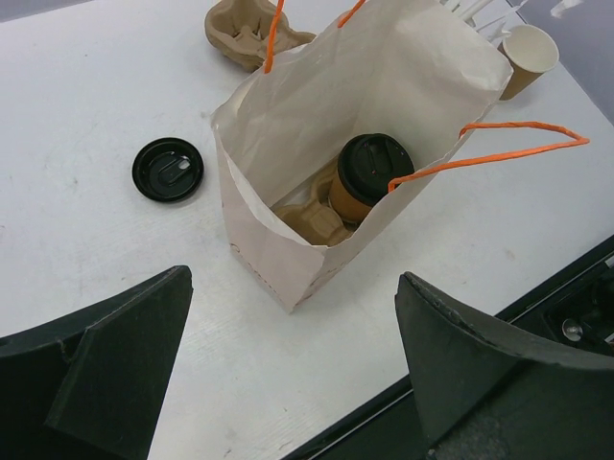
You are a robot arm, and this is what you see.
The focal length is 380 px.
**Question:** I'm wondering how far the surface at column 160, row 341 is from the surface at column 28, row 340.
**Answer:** 0.047 m.

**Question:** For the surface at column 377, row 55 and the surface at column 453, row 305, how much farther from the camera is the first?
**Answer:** 0.245 m.

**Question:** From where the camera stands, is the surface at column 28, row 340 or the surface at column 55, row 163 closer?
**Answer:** The surface at column 28, row 340.

